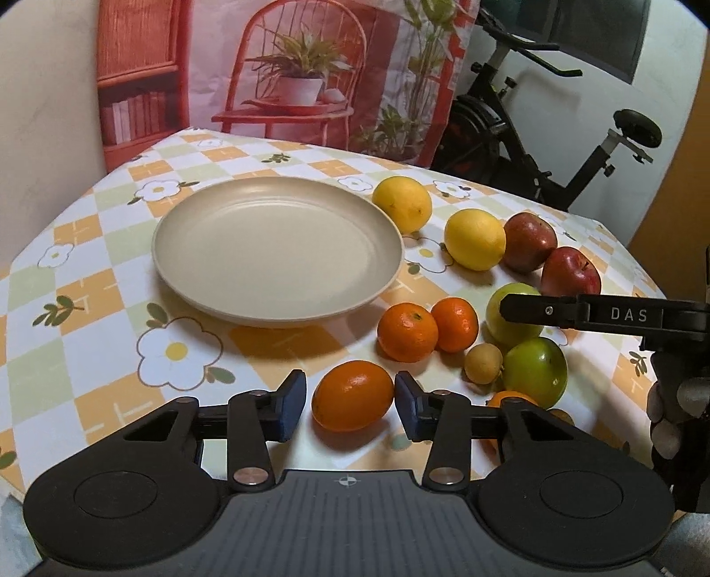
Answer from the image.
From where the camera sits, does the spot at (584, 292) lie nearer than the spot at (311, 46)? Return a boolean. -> true
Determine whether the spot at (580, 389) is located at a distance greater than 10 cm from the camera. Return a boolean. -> true
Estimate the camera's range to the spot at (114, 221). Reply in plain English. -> The z-distance from the camera to the spot at (114, 221) is 26.4 cm.
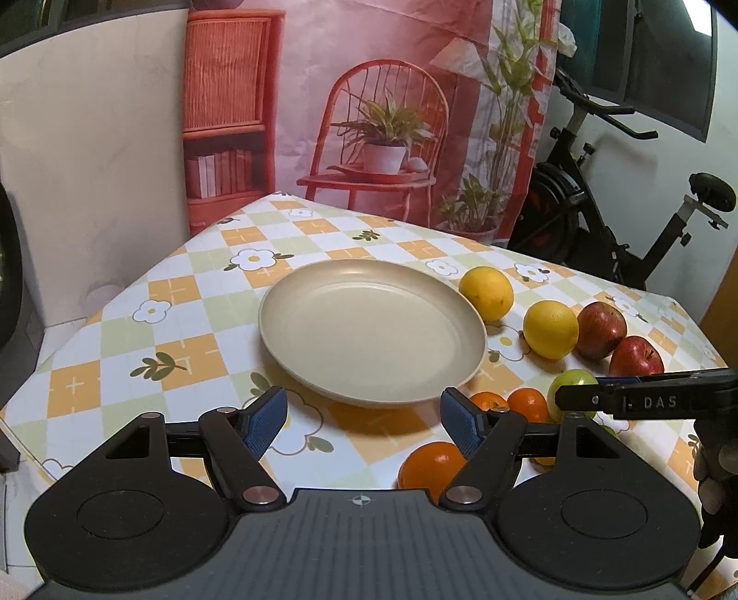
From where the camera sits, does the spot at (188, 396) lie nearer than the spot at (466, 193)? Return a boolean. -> true
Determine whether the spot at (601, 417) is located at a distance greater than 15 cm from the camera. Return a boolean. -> true
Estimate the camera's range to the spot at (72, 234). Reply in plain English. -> The z-distance from the camera to the spot at (72, 234) is 79.2 cm.
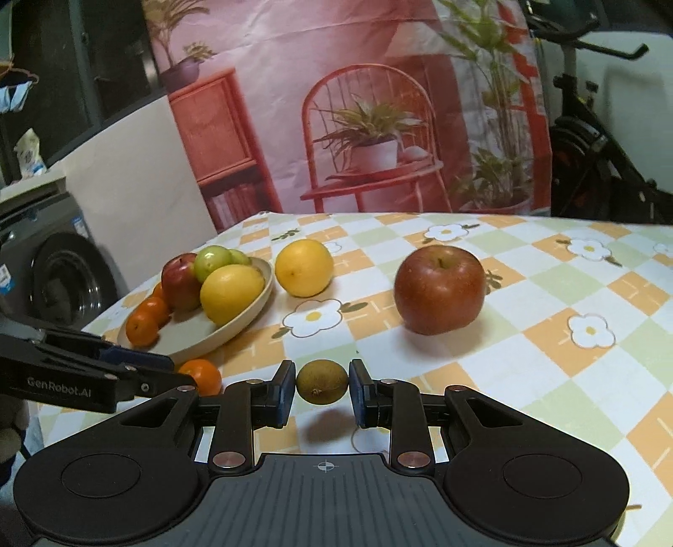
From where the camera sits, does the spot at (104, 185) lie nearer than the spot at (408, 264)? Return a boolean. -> false
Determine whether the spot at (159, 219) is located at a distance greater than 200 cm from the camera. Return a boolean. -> false
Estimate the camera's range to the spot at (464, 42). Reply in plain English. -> The z-distance from the camera to the spot at (464, 42) is 68.4 cm.
